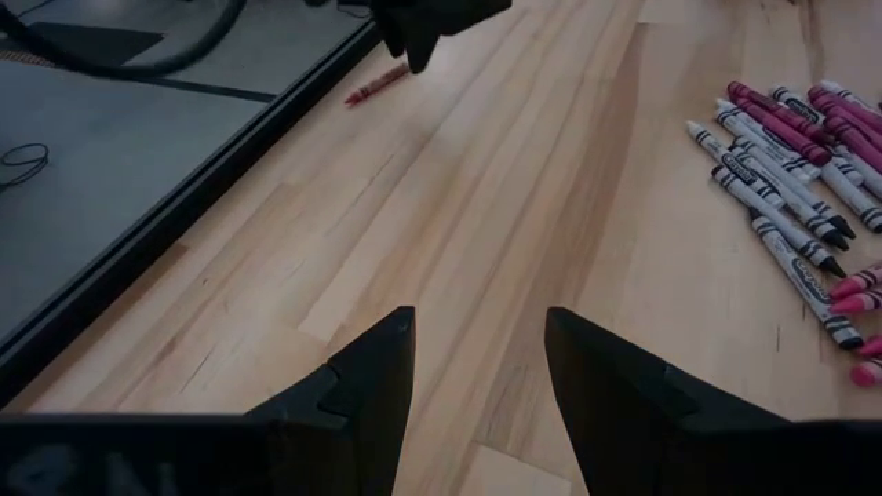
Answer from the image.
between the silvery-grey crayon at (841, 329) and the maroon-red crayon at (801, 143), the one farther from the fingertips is the maroon-red crayon.
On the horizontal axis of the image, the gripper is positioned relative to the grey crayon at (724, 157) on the left.
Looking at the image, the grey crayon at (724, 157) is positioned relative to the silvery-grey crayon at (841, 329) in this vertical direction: up.
